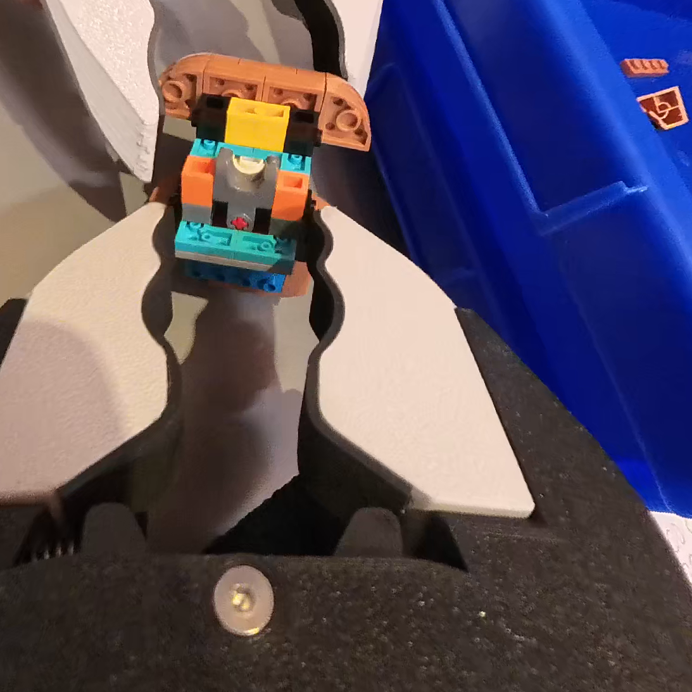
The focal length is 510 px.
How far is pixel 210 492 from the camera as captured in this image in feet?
0.521

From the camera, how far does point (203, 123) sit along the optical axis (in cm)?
11.3

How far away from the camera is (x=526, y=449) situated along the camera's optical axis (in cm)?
8.0

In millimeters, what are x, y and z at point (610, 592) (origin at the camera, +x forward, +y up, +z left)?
(68, -25, -27)

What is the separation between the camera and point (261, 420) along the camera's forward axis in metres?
0.171

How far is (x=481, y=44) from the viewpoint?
131mm

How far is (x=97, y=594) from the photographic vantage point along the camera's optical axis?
2.03 inches

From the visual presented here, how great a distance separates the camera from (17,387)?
0.231ft

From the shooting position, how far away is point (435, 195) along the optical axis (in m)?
0.167

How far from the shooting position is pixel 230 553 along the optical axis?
0.157 m

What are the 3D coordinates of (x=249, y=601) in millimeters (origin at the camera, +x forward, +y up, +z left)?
(58, -25, 11)
